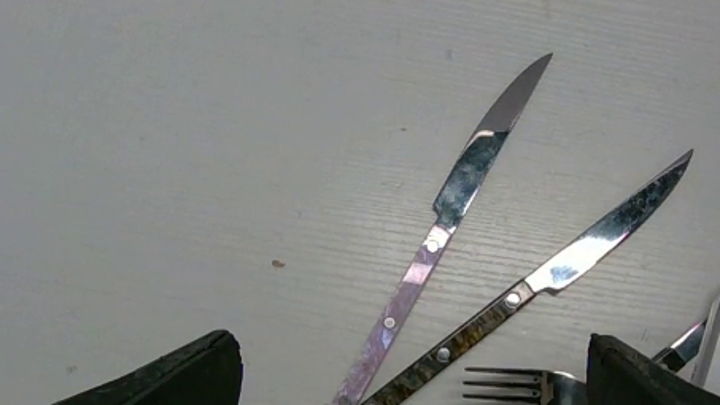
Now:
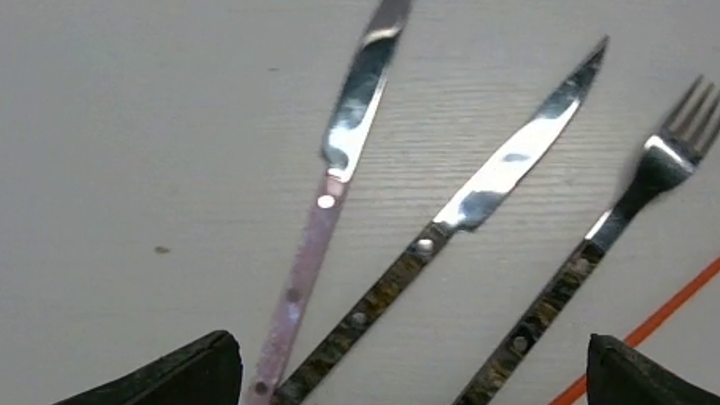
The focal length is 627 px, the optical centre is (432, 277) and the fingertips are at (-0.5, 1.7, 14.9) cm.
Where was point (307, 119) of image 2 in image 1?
[426, 175]
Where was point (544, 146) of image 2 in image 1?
[626, 232]
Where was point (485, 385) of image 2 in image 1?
out of view
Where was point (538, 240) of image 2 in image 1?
[612, 312]
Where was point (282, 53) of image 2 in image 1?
[414, 117]
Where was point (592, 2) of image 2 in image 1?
[683, 121]
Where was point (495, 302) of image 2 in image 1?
[567, 362]
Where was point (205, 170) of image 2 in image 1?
[330, 202]
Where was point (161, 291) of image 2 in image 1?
[270, 299]
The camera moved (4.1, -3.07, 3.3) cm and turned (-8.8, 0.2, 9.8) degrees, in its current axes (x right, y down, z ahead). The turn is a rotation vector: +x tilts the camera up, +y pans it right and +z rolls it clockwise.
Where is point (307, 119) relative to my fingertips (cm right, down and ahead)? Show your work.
Same point in image 1: (426, 175)
Lens distortion: small
With the camera's turn undone = (426, 175) rotated by (8.8, -0.2, -9.8) degrees = (397, 76)
Disparity in x = 397 - 307 = 90 px
Pixels from centre = 397 - 432 = -35 px
Depth = (focal length × move right - pixels from centre × move ahead) / disparity = (627 × 4.1 - (-35) × 3.3) / 90 = (2570.7 - (-115.5)) / 90 = 2686.2 / 90 = 29.8 cm
Right of the camera = (x - centre x) × depth / focal length = (307 - 432) × 29.8 / 627 = -5.9 cm
Down from the camera = (y - centre y) × depth / focal length = (119 - 277) × 29.8 / 627 = -7.5 cm
Offset = (right, down, depth) - fingertips = (-5.9, -7.5, 29.8) - (-0.5, 1.7, 14.9) = (-5.4, -9.2, 14.9) cm
Would the fingertips close on that exact spot? no
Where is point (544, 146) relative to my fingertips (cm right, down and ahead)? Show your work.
Same point in image 1: (626, 232)
Lens distortion: small
With the camera's turn undone = (626, 232) rotated by (8.8, -0.2, -9.8) degrees = (610, 100)
Disparity in x = 610 - 544 = 66 px
Pixels from centre = 610 - 432 = 178 px
Depth = (focal length × move right - pixels from centre × move ahead) / disparity = (627 × 4.1 - 178 × 3.3) / 66 = (2570.7 - 587.4) / 66 = 1983.3 / 66 = 30.1 cm
Right of the camera = (x - centre x) × depth / focal length = (544 - 432) × 30.1 / 627 = 5.4 cm
Down from the camera = (y - centre y) × depth / focal length = (146 - 277) × 30.1 / 627 = -6.3 cm
Offset = (right, down, depth) - fingertips = (5.4, -6.3, 30.1) - (-0.5, 1.7, 14.9) = (5.9, -8.0, 15.2) cm
Would the fingertips close on that exact spot? no
